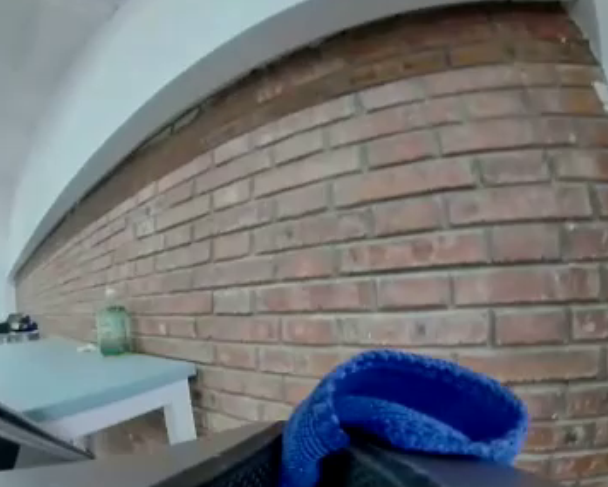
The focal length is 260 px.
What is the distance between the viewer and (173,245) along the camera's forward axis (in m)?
0.67

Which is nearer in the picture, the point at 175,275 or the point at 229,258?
the point at 229,258

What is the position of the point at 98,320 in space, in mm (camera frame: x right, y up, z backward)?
(-628, -209, -636)

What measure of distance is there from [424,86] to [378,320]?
42.6 centimetres

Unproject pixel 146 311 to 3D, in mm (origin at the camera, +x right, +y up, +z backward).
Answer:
(-482, -193, -691)

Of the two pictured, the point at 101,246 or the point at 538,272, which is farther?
the point at 101,246

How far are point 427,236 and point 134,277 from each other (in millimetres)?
836

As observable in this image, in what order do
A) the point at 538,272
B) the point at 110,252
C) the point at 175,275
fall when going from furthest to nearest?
the point at 110,252 > the point at 175,275 > the point at 538,272

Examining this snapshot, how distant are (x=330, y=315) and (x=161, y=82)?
692mm

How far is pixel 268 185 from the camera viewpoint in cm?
54.5

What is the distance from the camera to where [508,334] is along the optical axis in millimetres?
308

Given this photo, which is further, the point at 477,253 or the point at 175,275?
the point at 175,275

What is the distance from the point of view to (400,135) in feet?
1.43

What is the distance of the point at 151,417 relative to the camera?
0.60 metres

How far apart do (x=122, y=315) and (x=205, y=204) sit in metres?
0.45

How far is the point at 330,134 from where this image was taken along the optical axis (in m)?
0.50

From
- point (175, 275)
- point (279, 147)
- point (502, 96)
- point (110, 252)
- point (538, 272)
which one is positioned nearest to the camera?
point (538, 272)

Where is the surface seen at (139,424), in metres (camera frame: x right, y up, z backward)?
(-0.553, -0.574, -0.630)

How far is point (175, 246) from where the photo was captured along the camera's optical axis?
2.175 ft

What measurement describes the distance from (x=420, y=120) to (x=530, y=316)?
0.36 meters

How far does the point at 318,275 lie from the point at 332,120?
12.05 inches

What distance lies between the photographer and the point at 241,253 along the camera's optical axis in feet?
1.80

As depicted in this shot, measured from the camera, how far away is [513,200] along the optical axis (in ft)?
1.11
